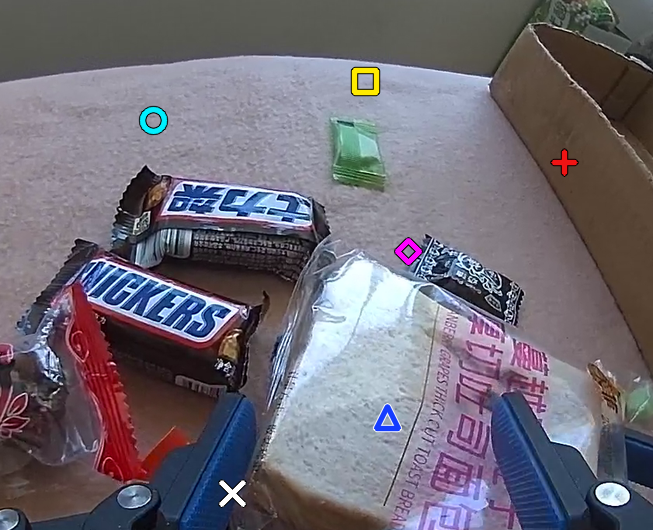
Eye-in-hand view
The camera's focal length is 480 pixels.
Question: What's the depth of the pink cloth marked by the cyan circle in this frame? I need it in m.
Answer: 0.202 m

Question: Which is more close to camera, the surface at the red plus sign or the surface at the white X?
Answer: the surface at the white X

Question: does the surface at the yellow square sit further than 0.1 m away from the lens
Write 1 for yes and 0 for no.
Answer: 1

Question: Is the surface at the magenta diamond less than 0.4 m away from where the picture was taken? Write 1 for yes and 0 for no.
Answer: 1

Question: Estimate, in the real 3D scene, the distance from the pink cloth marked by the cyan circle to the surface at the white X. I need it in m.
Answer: 0.168 m

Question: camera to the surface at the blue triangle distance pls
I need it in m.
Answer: 0.115 m

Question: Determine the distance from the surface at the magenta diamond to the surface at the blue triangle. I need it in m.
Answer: 0.096 m

